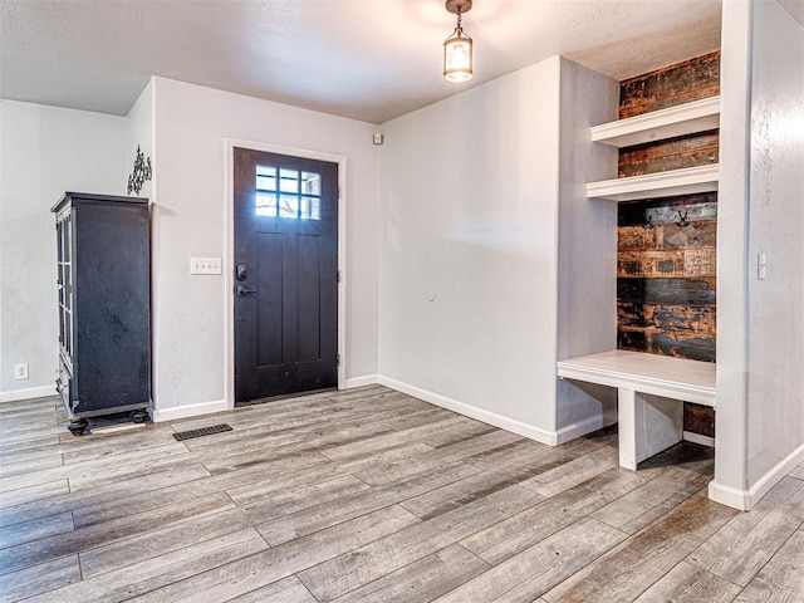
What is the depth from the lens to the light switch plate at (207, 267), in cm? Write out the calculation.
Opposite edges: (189, 266), (222, 266)
True size across the line of sight ≈ 24.5 cm
Size in the image = 222 - 189 = 33 px
Focal length ≈ 500 px
Distance from the camera = focal length · true size / size in the image = 500 · 24.5 / 33 = 371.2 cm
